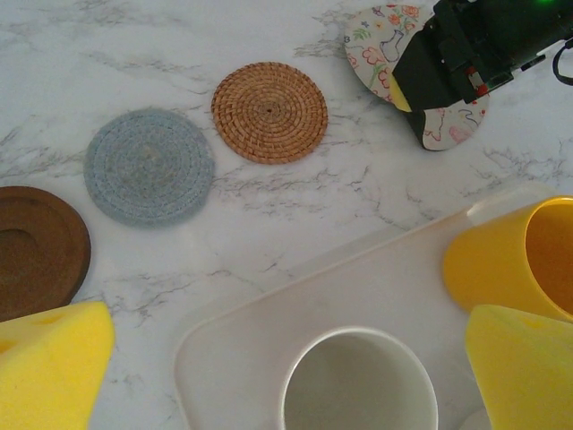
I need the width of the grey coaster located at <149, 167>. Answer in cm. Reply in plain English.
Maybe 11 cm.

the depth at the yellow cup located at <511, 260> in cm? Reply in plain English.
About 22 cm.

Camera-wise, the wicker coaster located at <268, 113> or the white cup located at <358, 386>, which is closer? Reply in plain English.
It looks like the white cup is nearer.

